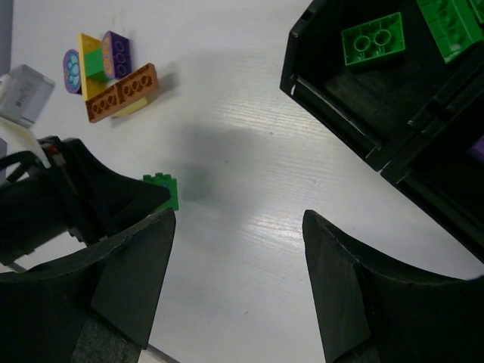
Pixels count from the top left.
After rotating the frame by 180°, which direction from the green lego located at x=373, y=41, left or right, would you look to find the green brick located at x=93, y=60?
right

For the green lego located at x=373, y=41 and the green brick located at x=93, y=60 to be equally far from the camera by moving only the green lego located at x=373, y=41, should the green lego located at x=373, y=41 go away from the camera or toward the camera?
away from the camera

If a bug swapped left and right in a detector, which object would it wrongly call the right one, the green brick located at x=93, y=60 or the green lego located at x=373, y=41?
the green brick

